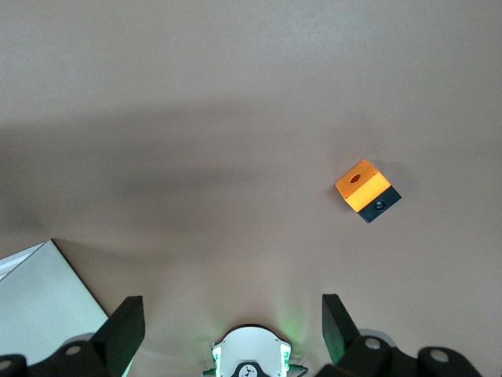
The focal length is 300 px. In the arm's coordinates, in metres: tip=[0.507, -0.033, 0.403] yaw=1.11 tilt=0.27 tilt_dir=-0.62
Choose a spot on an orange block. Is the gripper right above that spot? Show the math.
Orange block: at (365, 189)
Going straight down, the gripper lands at: (253, 139)
Gap right in the image ≈ 0.183 m
Gap up in the image ≈ -0.069 m
Image right, in the arm's axes = (cos(yaw), sin(yaw)) = (cos(1.11), sin(1.11)) = (0.445, 0.896)
Image up, in the arm's axes = (-sin(yaw), cos(yaw)) = (-0.896, 0.445)
Move = gap right × image right + gap up × image up = 0.183 × (0.445, 0.896) + (-0.069) × (-0.896, 0.445) = (0.143, 0.133) m
Goal = tip + move = (0.507, -0.033) + (0.143, 0.133) = (0.650, 0.100) m
Length of the move = √(0.143² + 0.133²) = 0.195 m
Lined up (within 0.02 m)? 0.195 ≥ 0.02, so no
